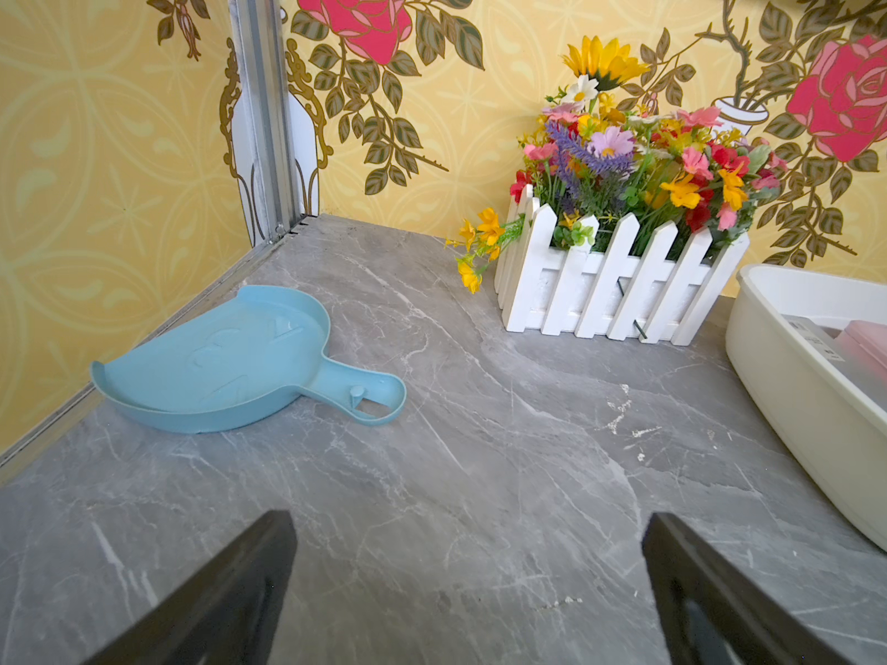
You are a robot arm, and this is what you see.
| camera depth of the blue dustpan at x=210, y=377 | 26.4 cm |
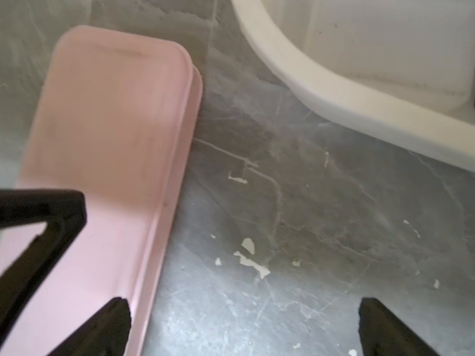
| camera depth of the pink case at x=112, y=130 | 14.3 cm |
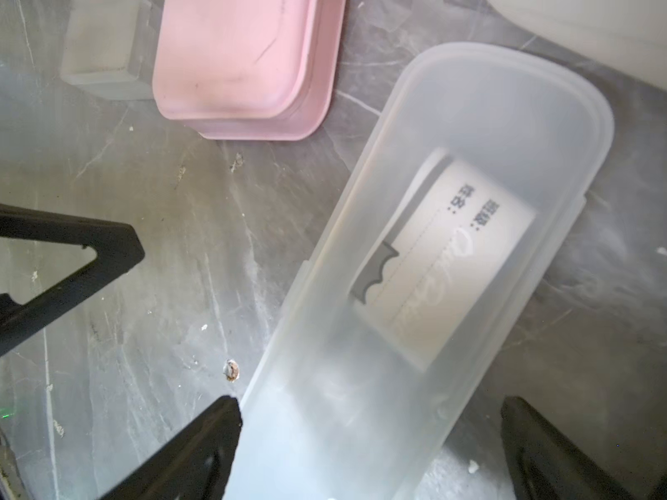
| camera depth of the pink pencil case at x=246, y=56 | 12.8 cm |
